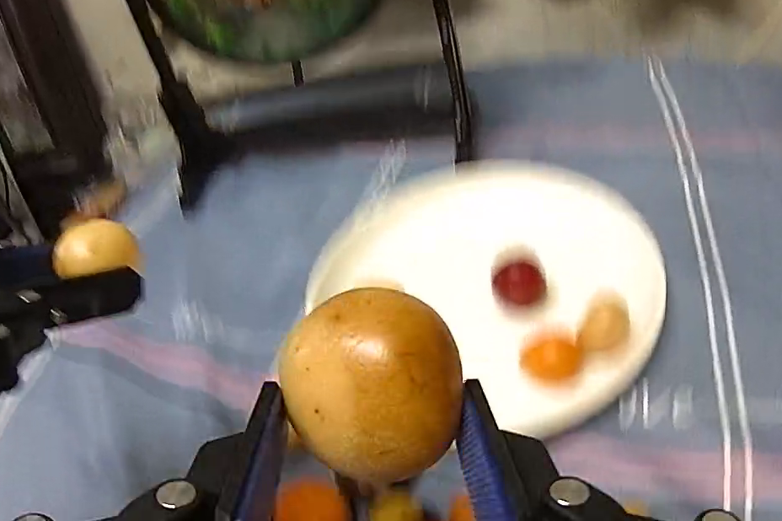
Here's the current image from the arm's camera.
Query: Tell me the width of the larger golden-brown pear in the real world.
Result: about 4.0 cm
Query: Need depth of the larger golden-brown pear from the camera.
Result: about 10.3 cm
